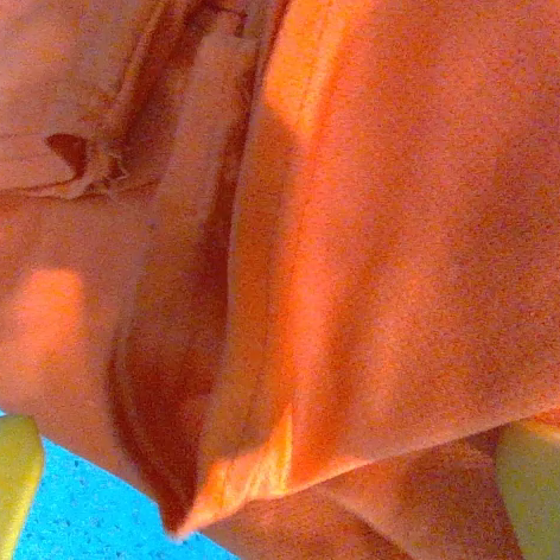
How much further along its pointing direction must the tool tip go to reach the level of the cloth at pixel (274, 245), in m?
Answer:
0.022
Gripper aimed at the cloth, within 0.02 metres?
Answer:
nope
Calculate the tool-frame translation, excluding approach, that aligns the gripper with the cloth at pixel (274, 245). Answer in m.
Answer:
right by 0.001, up by 0.034
